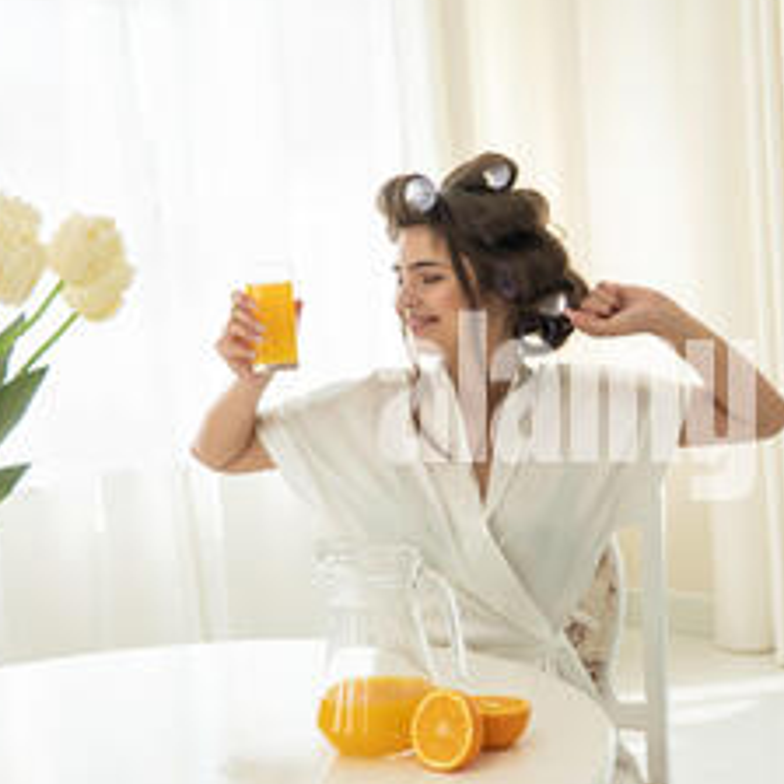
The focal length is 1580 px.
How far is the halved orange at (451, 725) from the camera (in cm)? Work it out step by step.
Opposite edges: (446, 688), (446, 773)
Real size ≈ 6.8 cm
Size in pixels = 773 - 688 = 85 px
Distance = focal length · real size / size in pixels = 1580 · 6.8 / 85 = 126.4 cm
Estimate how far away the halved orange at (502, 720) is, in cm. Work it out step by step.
Opposite edges: (477, 717), (532, 717)
Real size ≈ 4.5 cm
Size in pixels = 532 - 477 = 55 px
Distance = focal length · real size / size in pixels = 1580 · 4.5 / 55 = 129.3 cm
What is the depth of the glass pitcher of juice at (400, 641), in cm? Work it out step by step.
Opposite edges: (391, 546), (391, 758)
Real size ≈ 17.3 cm
Size in pixels = 758 - 546 = 212 px
Distance = focal length · real size / size in pixels = 1580 · 17.3 / 212 = 128.9 cm
